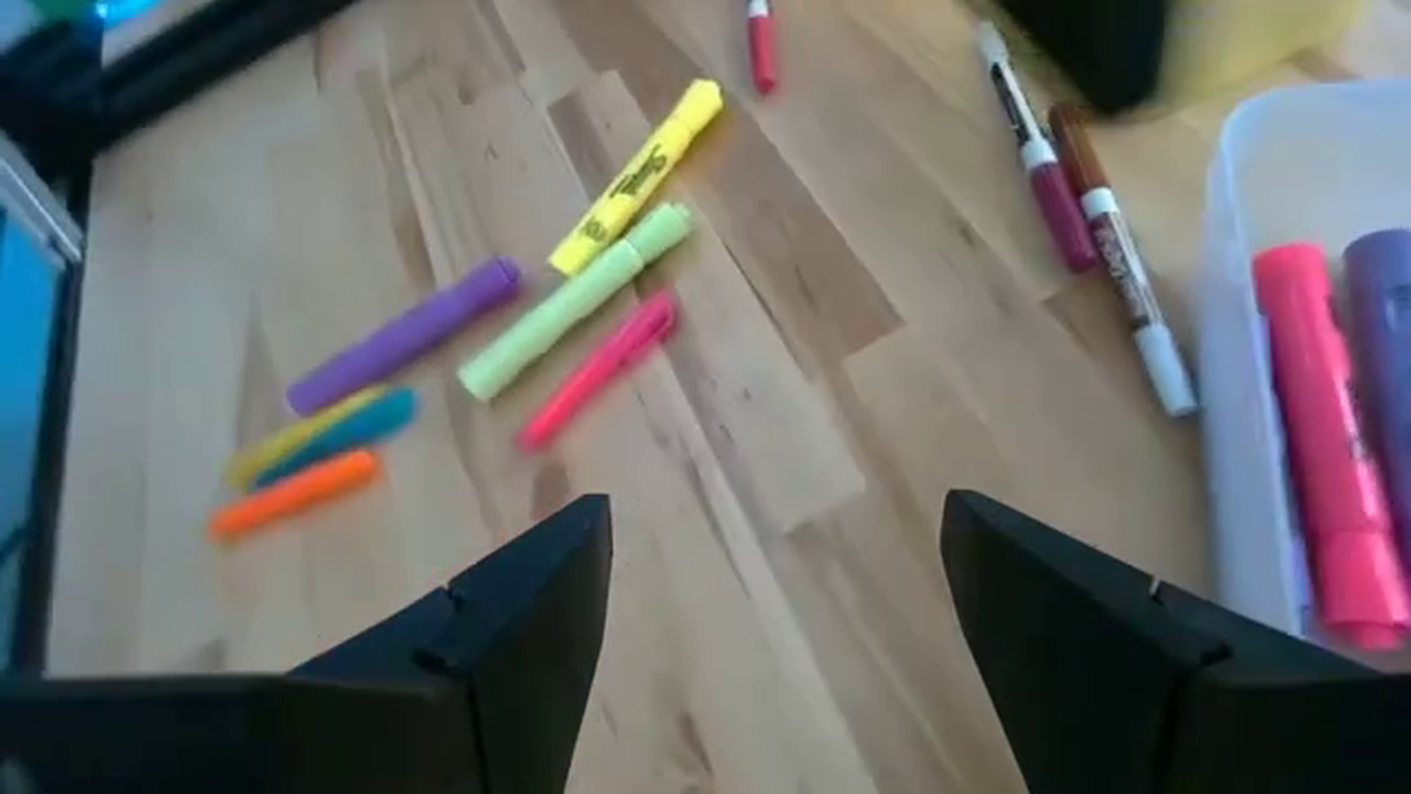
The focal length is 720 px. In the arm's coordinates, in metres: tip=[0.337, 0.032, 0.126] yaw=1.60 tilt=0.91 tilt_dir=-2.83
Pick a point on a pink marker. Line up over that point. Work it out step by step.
Pink marker: at (1359, 576)
Spot straight below the gripper: (902, 657)
Gap right in the picture ≈ 0.117 m
Gap up in the picture ≈ 0.012 m
Picture right, in the arm's axes = (cos(yaw), sin(yaw)) = (cos(1.60), sin(1.60)) = (-0.029, 1.000)
Picture up, in the arm's axes = (-sin(yaw), cos(yaw)) = (-1.000, -0.029)
Move = gap right * picture right + gap up * picture up = 0.117 * (-0.029, 1.000) + 0.012 * (-1.000, -0.029) = (-0.015, 0.117) m
Target = tip + move = (0.337, 0.032) + (-0.015, 0.117) = (0.322, 0.149) m
Length of the move = sqrt((-0.015)^2 + 0.117^2) = 0.118 m
Lined up to begin with (within 0.02 m)? 0.118 >= 0.02, so no
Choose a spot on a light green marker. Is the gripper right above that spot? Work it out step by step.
Light green marker: at (492, 371)
Spot straight below the gripper: (902, 657)
Gap right in the picture ≈ -0.153 m
Gap up in the picture ≈ 0.118 m
Picture right, in the arm's axes = (cos(yaw), sin(yaw)) = (cos(1.60), sin(1.60)) = (-0.029, 1.000)
Picture up, in the arm's axes = (-sin(yaw), cos(yaw)) = (-1.000, -0.029)
Move = gap right * picture right + gap up * picture up = -0.153 * (-0.029, 1.000) + 0.118 * (-1.000, -0.029) = (-0.114, -0.156) m
Target = tip + move = (0.337, 0.032) + (-0.114, -0.156) = (0.223, -0.124) m
Length of the move = sqrt((-0.114)^2 + (-0.156)^2) = 0.193 m
Lined up (within 0.02 m)? 0.193 >= 0.02, so no
